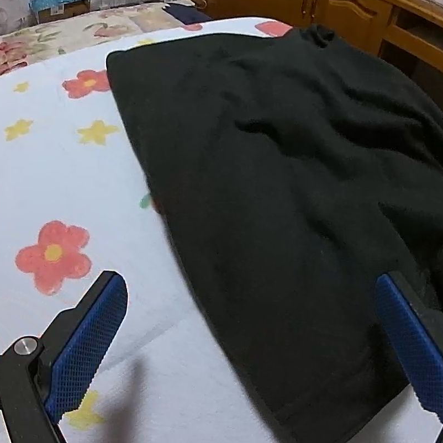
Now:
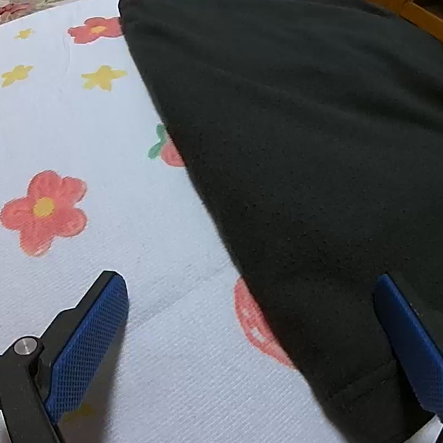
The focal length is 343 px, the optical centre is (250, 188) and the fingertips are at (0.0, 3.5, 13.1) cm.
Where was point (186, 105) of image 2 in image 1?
[169, 158]
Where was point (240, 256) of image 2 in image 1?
[222, 289]
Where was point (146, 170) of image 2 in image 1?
[139, 219]
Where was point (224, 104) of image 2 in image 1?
[205, 157]
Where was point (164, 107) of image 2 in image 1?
[150, 161]
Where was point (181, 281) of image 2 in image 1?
[172, 312]
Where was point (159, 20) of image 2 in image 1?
[143, 74]
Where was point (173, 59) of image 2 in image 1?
[157, 114]
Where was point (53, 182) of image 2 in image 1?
[60, 230]
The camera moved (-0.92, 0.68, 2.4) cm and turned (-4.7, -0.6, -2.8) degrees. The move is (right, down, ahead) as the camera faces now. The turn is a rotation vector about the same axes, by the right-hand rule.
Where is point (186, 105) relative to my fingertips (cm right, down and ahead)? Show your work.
In image 1: (169, 158)
Lens distortion: too large to triangulate
Depth ≈ 16.8 cm
Right of the camera = (x - centre x) × depth / focal length = (186 - 250) × 16.8 / 343 = -3.1 cm
Down from the camera = (y - centre y) × depth / focal length = (105 - 188) × 16.8 / 343 = -4.1 cm
Offset = (right, down, depth) - fingertips = (-3.1, -4.1, 16.8) - (0.0, 3.5, 13.1) = (-3.1, -7.6, 3.7) cm
Between the fingers? no
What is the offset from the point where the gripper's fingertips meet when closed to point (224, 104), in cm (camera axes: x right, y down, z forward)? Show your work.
In image 1: (205, 157)
Lens distortion: too large to triangulate
Depth ≈ 16.8 cm
Right of the camera = (x - centre x) × depth / focal length = (224 - 250) × 16.8 / 343 = -1.3 cm
Down from the camera = (y - centre y) × depth / focal length = (104 - 188) × 16.8 / 343 = -4.1 cm
Offset = (right, down, depth) - fingertips = (-1.3, -4.1, 16.8) - (0.0, 3.5, 13.1) = (-1.3, -7.6, 3.7) cm
Between the fingers? no
